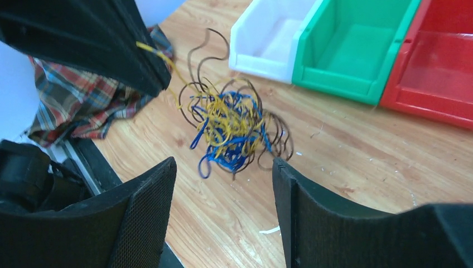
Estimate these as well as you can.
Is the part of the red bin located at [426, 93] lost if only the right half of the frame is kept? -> no
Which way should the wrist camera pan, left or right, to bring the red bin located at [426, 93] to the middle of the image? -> right
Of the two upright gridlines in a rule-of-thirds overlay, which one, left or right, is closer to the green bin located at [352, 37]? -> right
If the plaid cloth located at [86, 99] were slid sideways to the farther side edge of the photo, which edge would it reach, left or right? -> right
